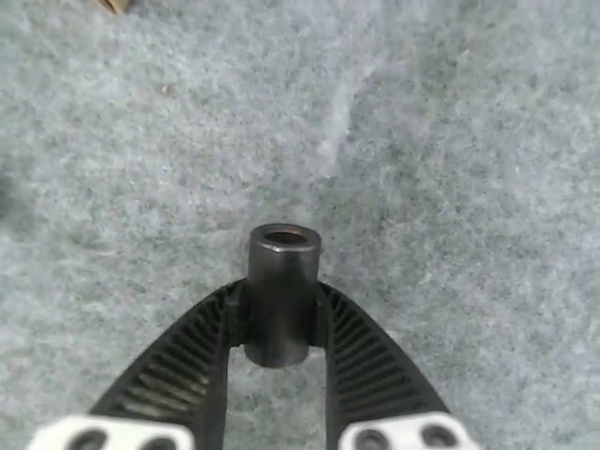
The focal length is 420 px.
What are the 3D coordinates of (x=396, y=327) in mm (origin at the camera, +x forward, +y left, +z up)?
(140, -33, -35)

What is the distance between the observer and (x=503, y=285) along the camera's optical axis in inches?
5.61

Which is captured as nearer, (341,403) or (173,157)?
(341,403)

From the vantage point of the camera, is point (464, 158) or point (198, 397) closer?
point (198, 397)

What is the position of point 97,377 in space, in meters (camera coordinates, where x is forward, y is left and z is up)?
(0.132, 0.062, -0.048)

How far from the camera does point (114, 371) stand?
133 millimetres

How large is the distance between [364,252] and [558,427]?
9.5 cm

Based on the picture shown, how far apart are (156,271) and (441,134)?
10.0 cm

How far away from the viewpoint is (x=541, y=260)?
14.3 cm

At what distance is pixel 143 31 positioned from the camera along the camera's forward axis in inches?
4.95

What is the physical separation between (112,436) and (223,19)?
0.11 metres

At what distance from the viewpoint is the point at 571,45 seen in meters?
0.14

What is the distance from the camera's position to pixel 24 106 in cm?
12.4

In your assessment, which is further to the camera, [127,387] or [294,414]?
[294,414]

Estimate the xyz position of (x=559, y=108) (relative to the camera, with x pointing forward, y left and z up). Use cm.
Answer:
(14.0, -8.6, 3.7)

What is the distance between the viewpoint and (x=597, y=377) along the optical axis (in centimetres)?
14.9

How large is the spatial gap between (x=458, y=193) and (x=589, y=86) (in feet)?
0.19

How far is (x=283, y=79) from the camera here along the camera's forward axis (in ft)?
0.43

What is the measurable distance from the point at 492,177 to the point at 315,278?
0.07 metres

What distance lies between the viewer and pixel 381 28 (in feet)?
0.43

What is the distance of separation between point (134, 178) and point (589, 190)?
0.487 ft
